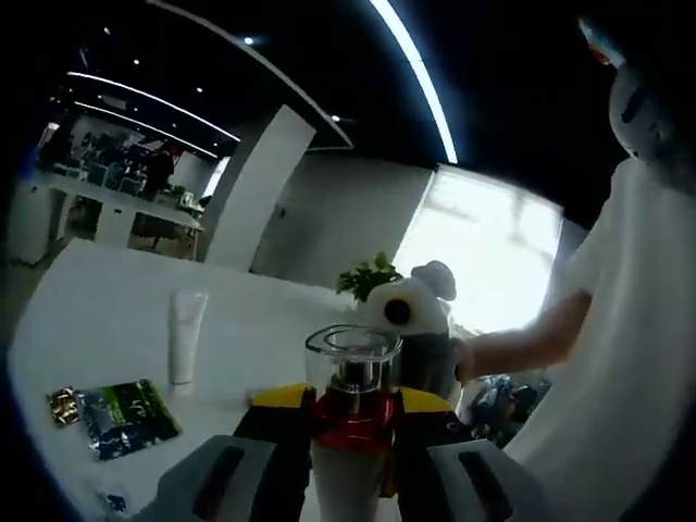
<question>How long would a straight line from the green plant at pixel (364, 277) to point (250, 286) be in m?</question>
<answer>0.55 metres</answer>
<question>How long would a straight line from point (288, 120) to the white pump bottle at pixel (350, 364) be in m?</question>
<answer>3.16 metres</answer>
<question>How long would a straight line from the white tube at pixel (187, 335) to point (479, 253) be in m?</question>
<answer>2.54 metres</answer>
